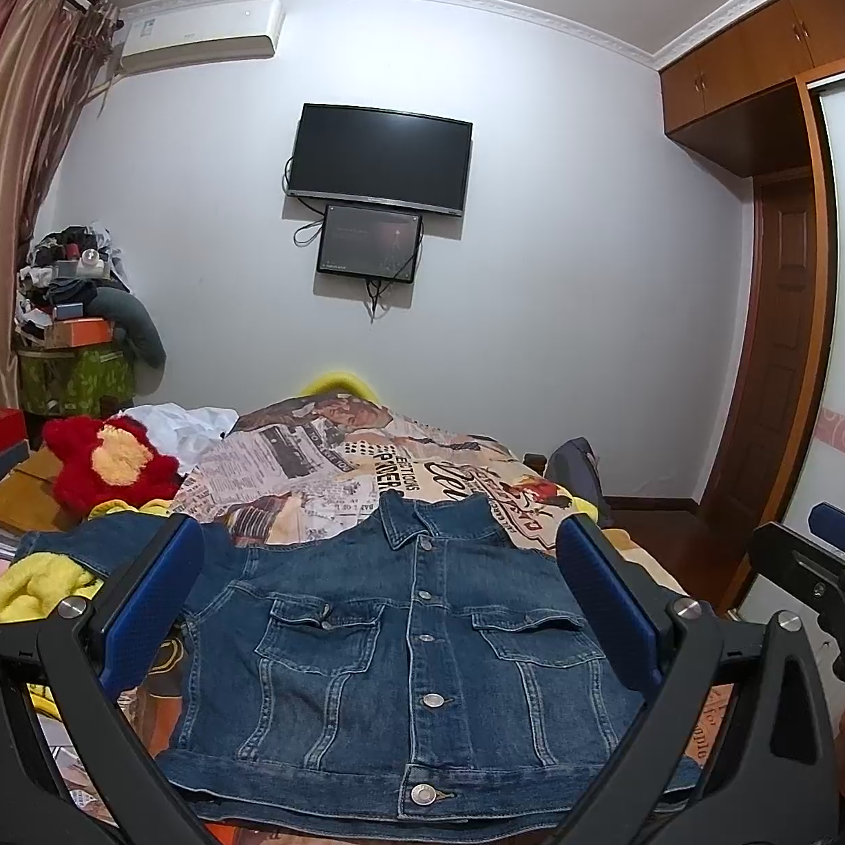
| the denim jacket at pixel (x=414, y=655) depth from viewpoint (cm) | 33.1 |
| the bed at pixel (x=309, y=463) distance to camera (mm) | 884 |
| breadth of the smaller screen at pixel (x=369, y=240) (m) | 0.389 |
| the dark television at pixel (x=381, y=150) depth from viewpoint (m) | 1.547 |
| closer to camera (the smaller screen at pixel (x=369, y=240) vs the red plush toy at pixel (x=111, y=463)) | red plush toy |
